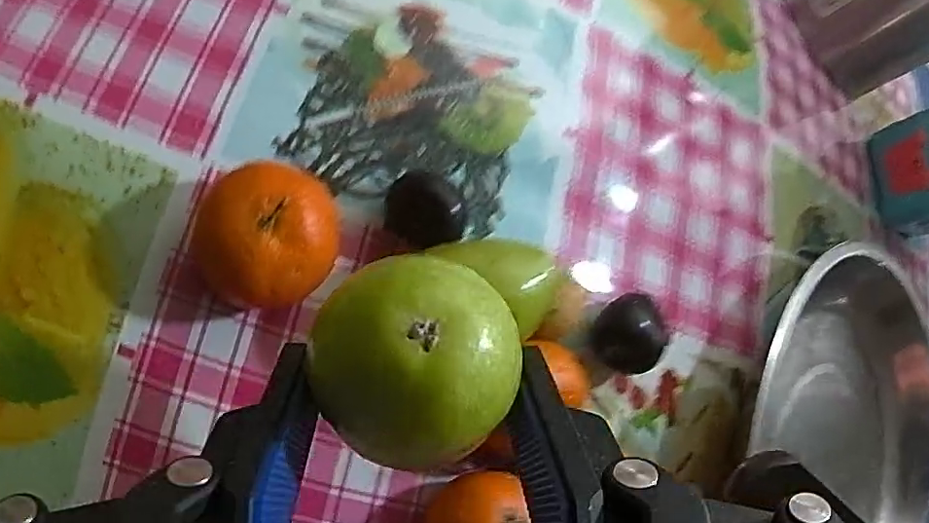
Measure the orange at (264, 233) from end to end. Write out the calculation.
True size ≈ 3.8 cm
Opposite edges: (264, 161), (264, 307)
Apparent size = 307 - 161 = 146 px
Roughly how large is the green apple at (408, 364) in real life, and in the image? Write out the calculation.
True size ≈ 3.6 cm
Opposite edges: (340, 433), (488, 285)
Apparent size = √((488 - 340)² + (433 - 285)²) = 209 px
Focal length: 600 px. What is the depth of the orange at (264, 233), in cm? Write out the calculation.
Depth = focal length · true size / apparent size = 600 · 3.8 / 146 = 15.6 cm
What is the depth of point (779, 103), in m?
0.294
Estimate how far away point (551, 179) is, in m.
0.221
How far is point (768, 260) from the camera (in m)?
0.257
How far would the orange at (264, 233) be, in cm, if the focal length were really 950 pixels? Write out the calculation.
Depth = focal length · true size / apparent size = 950 · 3.8 / 146 = 24.7 cm
